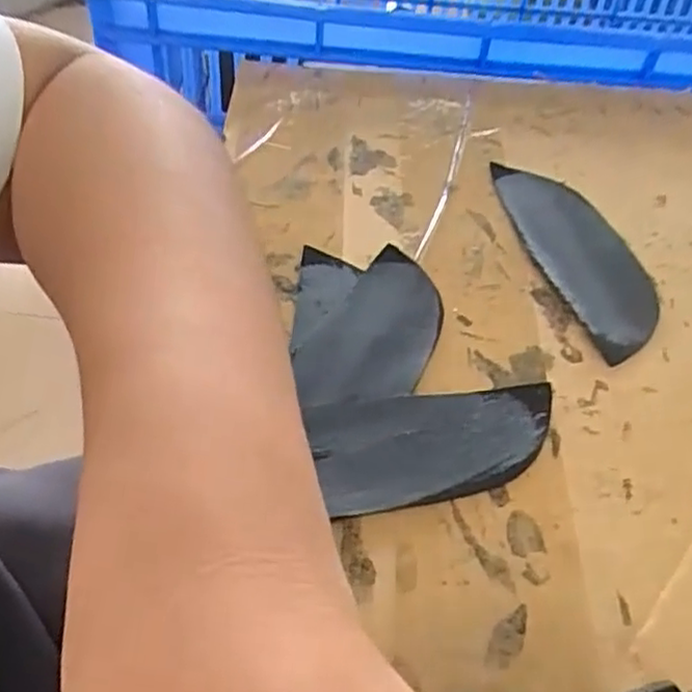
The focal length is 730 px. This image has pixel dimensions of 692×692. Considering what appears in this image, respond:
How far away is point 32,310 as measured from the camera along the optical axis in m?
1.362

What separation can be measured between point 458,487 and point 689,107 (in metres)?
0.331

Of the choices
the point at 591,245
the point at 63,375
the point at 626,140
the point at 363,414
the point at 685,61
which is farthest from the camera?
the point at 63,375

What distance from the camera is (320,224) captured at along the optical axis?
355 millimetres

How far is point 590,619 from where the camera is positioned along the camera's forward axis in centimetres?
22.5

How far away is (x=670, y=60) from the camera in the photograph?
1.633ft

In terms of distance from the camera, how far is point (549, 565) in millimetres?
238

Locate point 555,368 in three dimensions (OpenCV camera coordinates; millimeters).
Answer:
(86, 9, 299)

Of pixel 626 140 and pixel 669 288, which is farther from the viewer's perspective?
pixel 626 140

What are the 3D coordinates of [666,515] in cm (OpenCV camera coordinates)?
(11.1, 5.9, 25.3)

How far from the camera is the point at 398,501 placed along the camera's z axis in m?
0.251

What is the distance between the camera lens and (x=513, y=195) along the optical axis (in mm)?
380

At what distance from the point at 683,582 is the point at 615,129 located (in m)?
0.292

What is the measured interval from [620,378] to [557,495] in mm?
69

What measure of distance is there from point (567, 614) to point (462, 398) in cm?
8.8

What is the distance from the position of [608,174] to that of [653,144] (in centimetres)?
4.6

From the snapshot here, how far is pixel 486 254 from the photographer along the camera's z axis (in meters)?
0.347

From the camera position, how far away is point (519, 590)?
23.1cm

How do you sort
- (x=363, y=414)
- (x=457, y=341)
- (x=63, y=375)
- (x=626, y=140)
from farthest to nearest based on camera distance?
(x=63, y=375) > (x=626, y=140) > (x=457, y=341) > (x=363, y=414)

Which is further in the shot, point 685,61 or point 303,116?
point 685,61

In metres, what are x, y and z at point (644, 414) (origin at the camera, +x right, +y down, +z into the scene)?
(0.117, 0.027, 0.286)

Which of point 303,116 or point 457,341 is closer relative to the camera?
point 457,341

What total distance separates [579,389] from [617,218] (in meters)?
0.126
